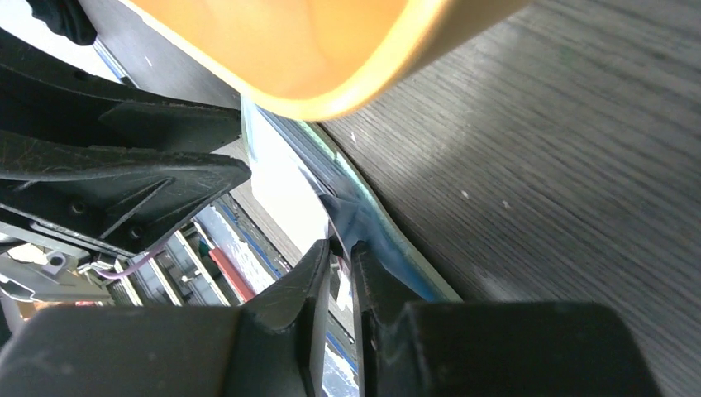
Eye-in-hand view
Query: How far is the surface at (x=170, y=245) from where the picture was taken, in centimetres? Just the number.
Result: 435.4
Query: Estimate, in the real 3D scene, the distance from the surface at (x=261, y=270) to the surface at (x=170, y=245). Give it in centimetres. Just the number.
Result: 440.6
Query: How much distance separates the camera from the surface at (x=685, y=195), in centimetres? Just the number.
Result: 5.4
Query: Of the surface at (x=458, y=113) and the surface at (x=72, y=275), which sits deeper in the scene?
Result: surface at (x=72, y=275)
Query: Estimate how far the surface at (x=550, y=93) lies from the surface at (x=458, y=113) in the physical scene. Give it in centimetres. Just the number.
Result: 2.1
